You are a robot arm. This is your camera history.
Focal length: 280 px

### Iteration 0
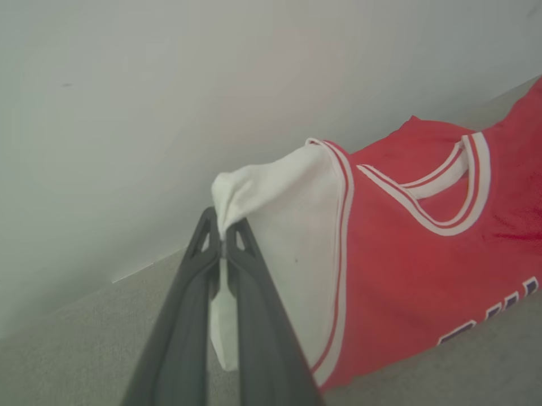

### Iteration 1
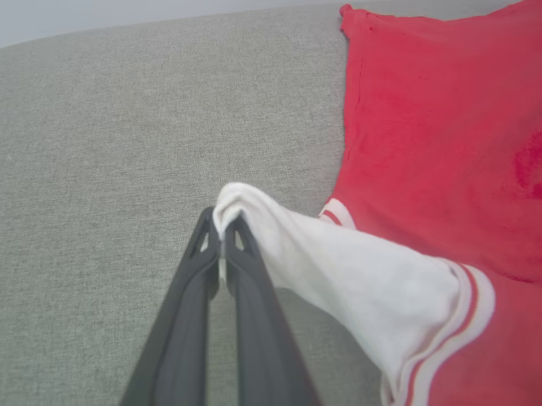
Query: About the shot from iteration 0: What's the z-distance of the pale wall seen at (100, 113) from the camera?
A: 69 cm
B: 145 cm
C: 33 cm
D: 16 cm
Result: C
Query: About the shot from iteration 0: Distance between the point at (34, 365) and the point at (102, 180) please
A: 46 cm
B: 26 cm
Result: B

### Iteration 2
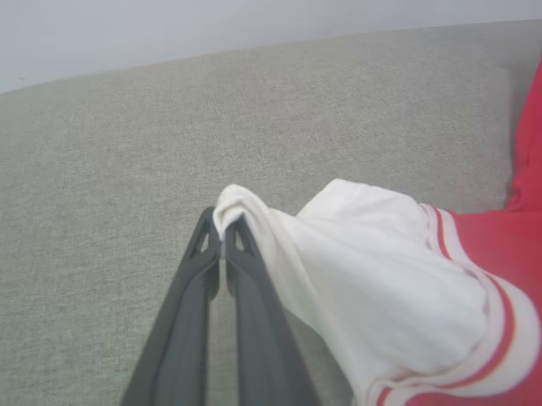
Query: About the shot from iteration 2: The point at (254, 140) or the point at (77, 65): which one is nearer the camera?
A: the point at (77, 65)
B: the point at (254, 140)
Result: B
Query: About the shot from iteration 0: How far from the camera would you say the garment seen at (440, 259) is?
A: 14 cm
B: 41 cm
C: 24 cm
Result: C
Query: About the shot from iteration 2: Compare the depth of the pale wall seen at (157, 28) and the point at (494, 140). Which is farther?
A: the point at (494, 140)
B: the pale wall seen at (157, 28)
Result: B
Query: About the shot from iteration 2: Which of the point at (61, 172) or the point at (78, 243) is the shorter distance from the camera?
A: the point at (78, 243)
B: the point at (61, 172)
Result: A
